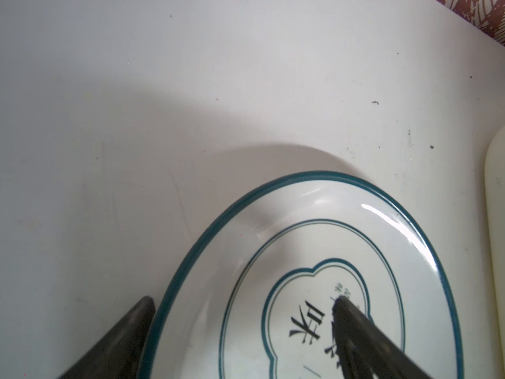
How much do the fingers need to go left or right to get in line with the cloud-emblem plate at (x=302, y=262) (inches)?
Roughly 1.4 in right.
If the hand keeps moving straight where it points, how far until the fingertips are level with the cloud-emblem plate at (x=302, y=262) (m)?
Around 0.029 m to go.
